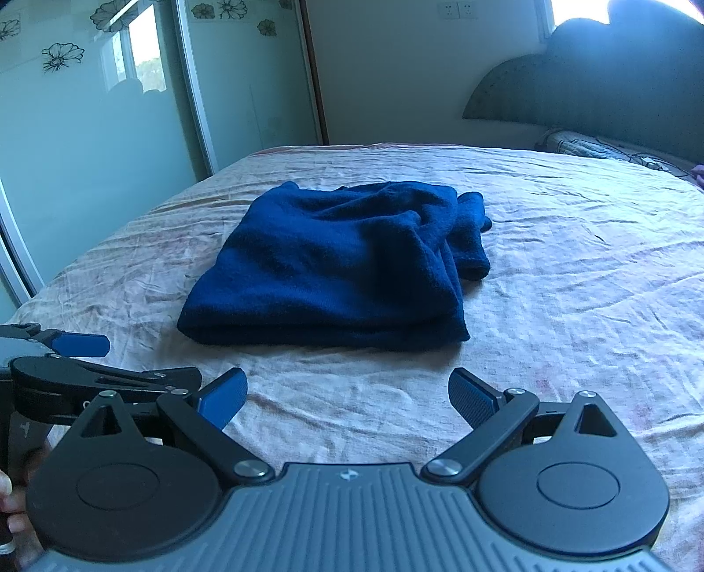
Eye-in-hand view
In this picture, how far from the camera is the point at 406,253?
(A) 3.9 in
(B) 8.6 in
B
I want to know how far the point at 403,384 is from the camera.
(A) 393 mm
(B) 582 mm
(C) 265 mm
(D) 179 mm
D
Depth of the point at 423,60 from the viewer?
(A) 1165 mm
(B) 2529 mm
A
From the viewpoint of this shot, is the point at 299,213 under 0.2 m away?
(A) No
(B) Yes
A
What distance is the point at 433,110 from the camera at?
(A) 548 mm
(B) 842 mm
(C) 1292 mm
C
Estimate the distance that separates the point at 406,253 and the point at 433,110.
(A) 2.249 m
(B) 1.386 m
B
